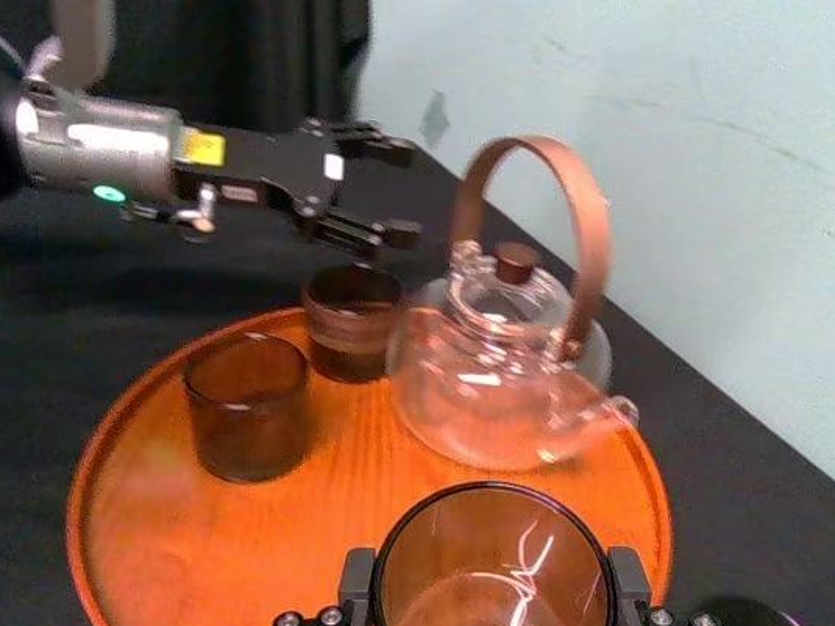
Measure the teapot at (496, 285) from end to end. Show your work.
True size ≈ 18.4 cm
Edge pixels: (477, 155), (524, 468)
Apparent size = √((524 − 477)² + (468 − 155)²) = 317 px
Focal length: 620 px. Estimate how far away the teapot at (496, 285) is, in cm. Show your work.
Depth = focal length × true size / apparent size = 620 × 18.4 / 317 = 36.0 cm
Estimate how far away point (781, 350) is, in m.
0.450
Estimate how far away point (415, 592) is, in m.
0.200
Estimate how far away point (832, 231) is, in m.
0.402
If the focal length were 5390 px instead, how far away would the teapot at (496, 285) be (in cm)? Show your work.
Depth = focal length × true size / apparent size = 5390 × 18.4 / 317 = 312.9 cm
